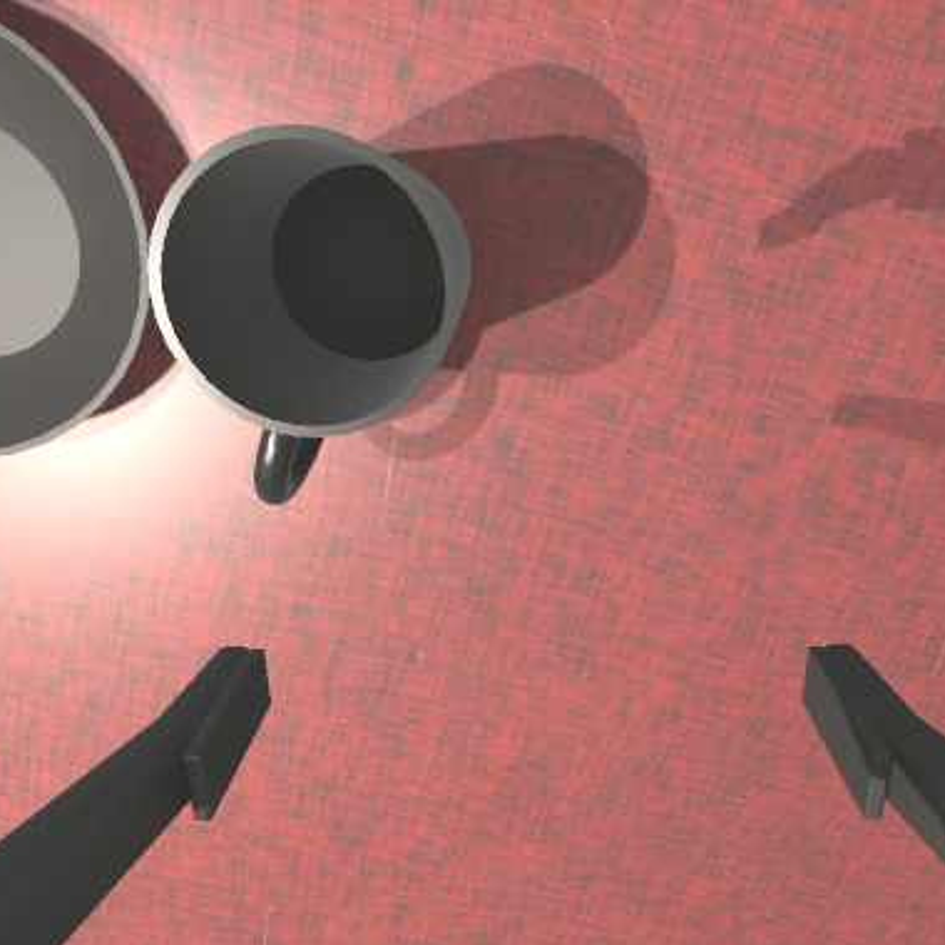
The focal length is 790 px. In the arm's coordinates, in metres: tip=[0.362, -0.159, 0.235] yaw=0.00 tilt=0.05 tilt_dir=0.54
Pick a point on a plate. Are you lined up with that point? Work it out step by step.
Plate: at (1, 242)
Spot straight below the gripper: (512, 379)
Error right in the picture: about -0.182 m
Error up in the picture: about 0.053 m
Picture right, in the arm's axes = (cos(yaw), sin(yaw)) = (cos(0.00), sin(0.00)) = (1.000, 0.000)
Picture up, in the arm's axes = (-sin(yaw), cos(yaw)) = (0.000, 1.000)
Move = error right * picture right + error up * picture up = -0.182 * (1.000, 0.000) + 0.053 * (0.000, 1.000) = (-0.182, 0.053) m
Goal = tip + move = (0.362, -0.159) + (-0.182, 0.053) = (0.180, -0.106) m
Length of the move = sqrt((-0.182)^2 + 0.053^2) = 0.190 m
Lined up (within 0.02 m)? 0.190 >= 0.02, so no
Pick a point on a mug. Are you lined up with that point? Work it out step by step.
Mug: at (307, 287)
Spot straight below the gripper: (512, 379)
Error right in the picture: about -0.075 m
Error up in the picture: about 0.036 m
Picture right, in the arm's axes = (cos(yaw), sin(yaw)) = (cos(0.00), sin(0.00)) = (1.000, 0.000)
Picture up, in the arm's axes = (-sin(yaw), cos(yaw)) = (0.000, 1.000)
Move = error right * picture right + error up * picture up = -0.075 * (1.000, 0.000) + 0.036 * (0.000, 1.000) = (-0.075, 0.036) m
Goal = tip + move = (0.362, -0.159) + (-0.075, 0.036) = (0.287, -0.123) m
Length of the move = sqrt((-0.075)^2 + 0.036^2) = 0.083 m
Lined up (within 0.02 m)? 0.083 >= 0.02, so no
